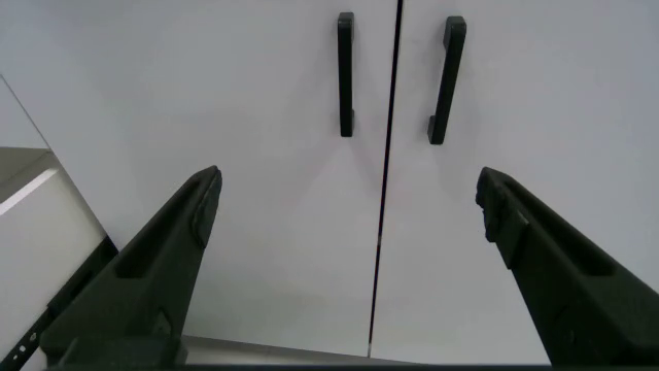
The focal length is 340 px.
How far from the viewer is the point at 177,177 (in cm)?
38.0

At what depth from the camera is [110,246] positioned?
0.50m

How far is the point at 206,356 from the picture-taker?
2.160ft

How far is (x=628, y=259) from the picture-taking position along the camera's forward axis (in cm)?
36.5
